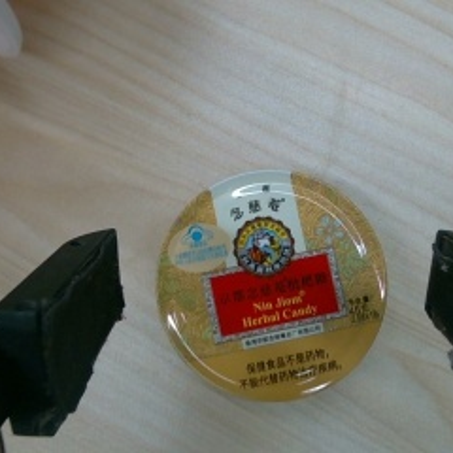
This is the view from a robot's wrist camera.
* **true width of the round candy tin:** 2.7 inches
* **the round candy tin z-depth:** 4.9 inches
